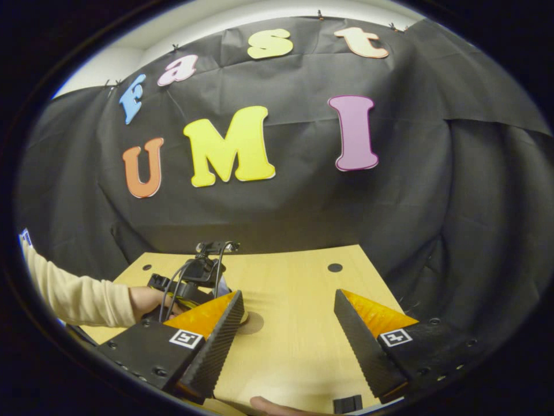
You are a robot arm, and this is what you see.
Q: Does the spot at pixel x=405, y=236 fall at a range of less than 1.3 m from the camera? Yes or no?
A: yes
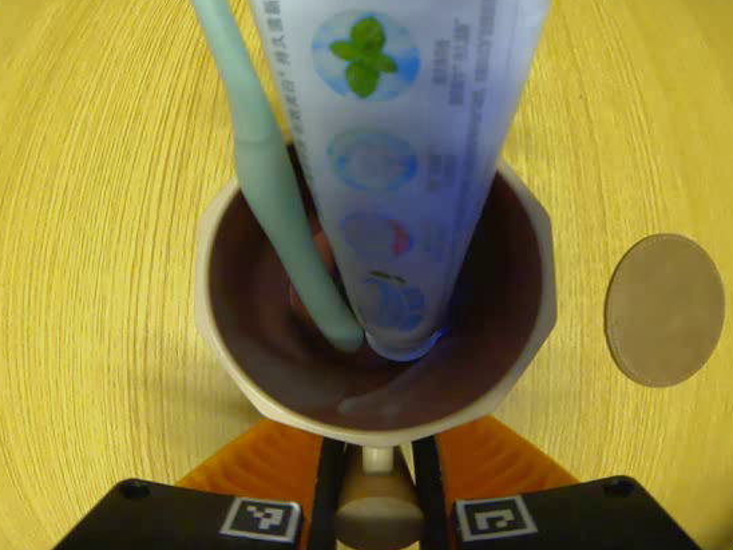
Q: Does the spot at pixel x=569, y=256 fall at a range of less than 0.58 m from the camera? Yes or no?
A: yes
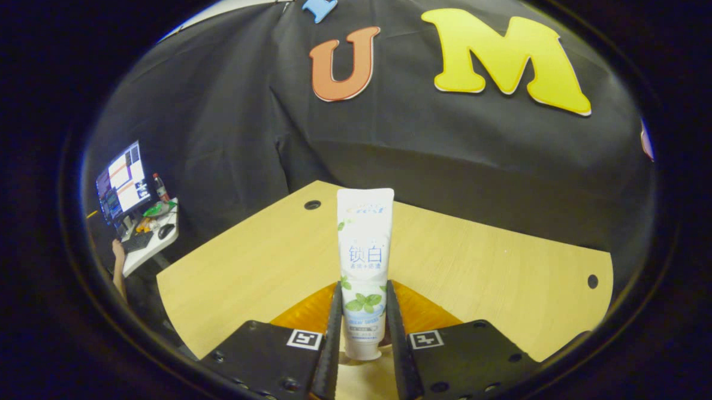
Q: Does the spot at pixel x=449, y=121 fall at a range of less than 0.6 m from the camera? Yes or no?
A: yes
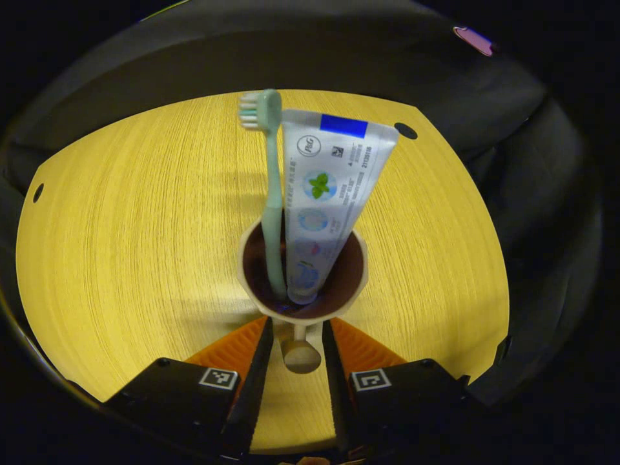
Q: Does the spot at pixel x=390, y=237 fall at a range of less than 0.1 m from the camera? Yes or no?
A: no
